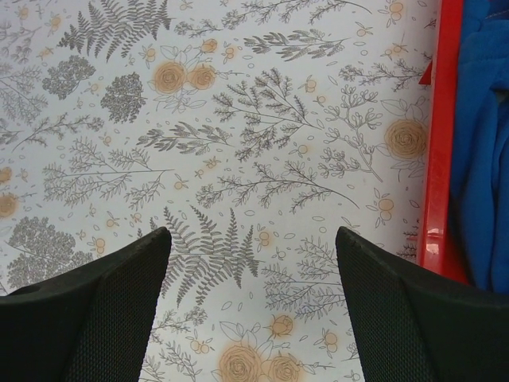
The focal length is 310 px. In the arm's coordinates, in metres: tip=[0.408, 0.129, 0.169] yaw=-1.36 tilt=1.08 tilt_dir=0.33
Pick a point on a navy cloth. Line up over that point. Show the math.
Navy cloth: at (479, 171)
Spot straight below the gripper: (287, 246)
Error right in the image ≈ 0.141 m
Error up in the image ≈ 0.049 m
Image right, in the arm's axes = (cos(yaw), sin(yaw)) = (cos(-1.36), sin(-1.36)) = (0.209, -0.978)
Image up, in the arm's axes = (-sin(yaw), cos(yaw)) = (0.978, 0.209)
Move = error right × image right + error up × image up = 0.141 × (0.209, -0.978) + 0.049 × (0.978, 0.209) = (0.077, -0.128) m
Target = tip + move = (0.408, 0.129) + (0.077, -0.128) = (0.485, 0.001) m
Distance to move = √(0.077² + (-0.128)²) = 0.149 m
Already lined up (within 0.02 m)? 0.149 ≥ 0.02, so no
